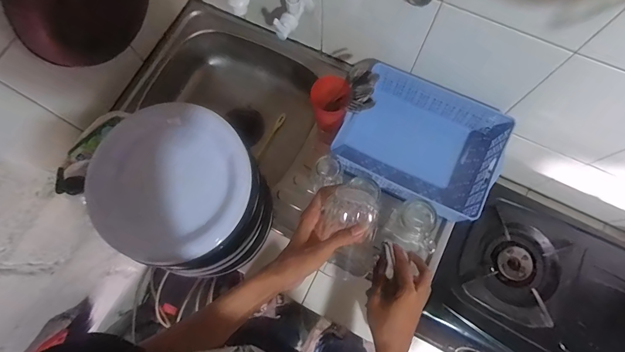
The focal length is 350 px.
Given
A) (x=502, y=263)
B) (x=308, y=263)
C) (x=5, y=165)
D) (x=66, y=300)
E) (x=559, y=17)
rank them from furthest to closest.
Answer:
(x=66, y=300)
(x=502, y=263)
(x=5, y=165)
(x=559, y=17)
(x=308, y=263)

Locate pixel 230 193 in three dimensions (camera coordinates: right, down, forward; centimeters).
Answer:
(-11.4, 2.4, 48.3)

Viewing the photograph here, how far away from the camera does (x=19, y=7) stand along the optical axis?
47.2cm

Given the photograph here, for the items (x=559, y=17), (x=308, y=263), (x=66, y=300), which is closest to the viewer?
(x=308, y=263)

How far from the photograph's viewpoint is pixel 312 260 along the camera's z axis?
395 mm

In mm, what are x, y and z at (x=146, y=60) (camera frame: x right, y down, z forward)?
(-378, -263, 796)

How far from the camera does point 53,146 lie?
673 mm

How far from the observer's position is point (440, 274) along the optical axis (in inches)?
29.47

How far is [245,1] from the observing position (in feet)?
1.440

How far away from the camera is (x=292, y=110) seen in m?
0.876

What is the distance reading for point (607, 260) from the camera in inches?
29.73

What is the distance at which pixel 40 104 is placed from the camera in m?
0.584

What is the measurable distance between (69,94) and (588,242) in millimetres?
1074

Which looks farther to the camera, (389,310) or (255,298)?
(389,310)

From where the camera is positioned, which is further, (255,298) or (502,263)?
(502,263)

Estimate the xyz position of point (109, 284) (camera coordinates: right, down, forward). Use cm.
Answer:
(-61.8, 33.1, 106.1)

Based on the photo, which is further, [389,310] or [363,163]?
[363,163]

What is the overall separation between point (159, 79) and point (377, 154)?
0.545 metres

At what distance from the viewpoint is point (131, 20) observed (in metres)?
0.636

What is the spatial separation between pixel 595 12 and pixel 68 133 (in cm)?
87.2

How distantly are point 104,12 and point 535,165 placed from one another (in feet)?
3.128

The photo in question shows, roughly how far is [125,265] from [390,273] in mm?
940

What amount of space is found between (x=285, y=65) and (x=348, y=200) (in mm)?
593
